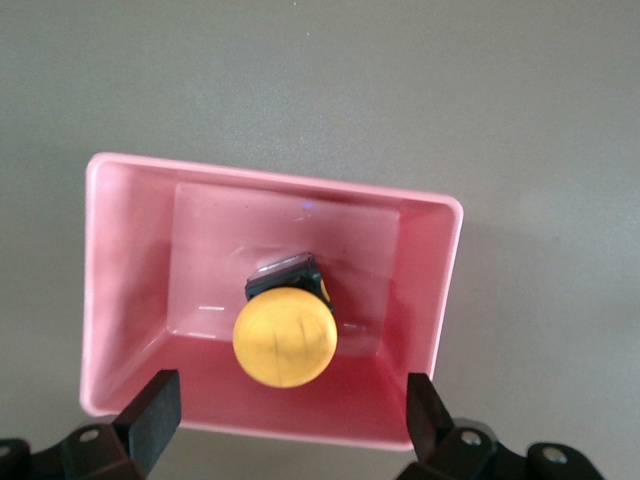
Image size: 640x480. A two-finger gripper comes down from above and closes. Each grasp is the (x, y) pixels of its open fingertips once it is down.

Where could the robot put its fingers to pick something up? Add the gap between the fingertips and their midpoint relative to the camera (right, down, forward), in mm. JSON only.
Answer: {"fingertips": [[271, 119], [284, 234]], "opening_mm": 53, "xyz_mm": [-20, -29, 178]}

